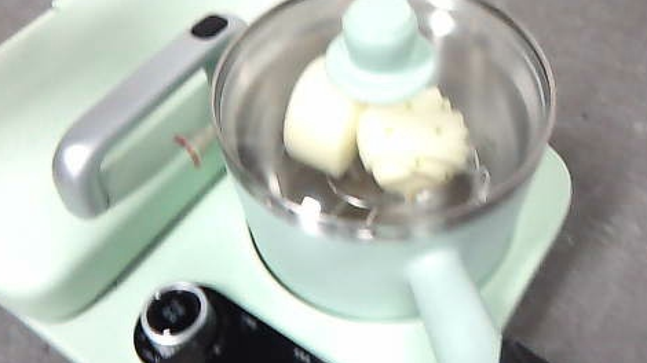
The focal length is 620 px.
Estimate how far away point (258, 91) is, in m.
0.313
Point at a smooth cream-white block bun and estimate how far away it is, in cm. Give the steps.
Position in the image: (320, 116)
Endpoints: (287, 107), (357, 124)
Size in the image = sqrt((357 - 287)**2 + (124 - 107)**2) = 72 px
Actual size ~ 3.7 cm
Depth = focal length * actual size / size in the image = 620 * 3.7 / 72 = 31.9 cm
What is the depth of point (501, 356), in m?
0.119
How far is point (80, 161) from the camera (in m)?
0.301
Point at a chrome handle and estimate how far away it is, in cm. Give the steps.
Position in the image: (194, 51)
Endpoints: (62, 200), (213, 15)
Size in the image = sqrt((213 - 62)**2 + (200 - 15)**2) = 239 px
Actual size ~ 13.1 cm
Depth = focal length * actual size / size in the image = 620 * 13.1 / 239 = 34.0 cm
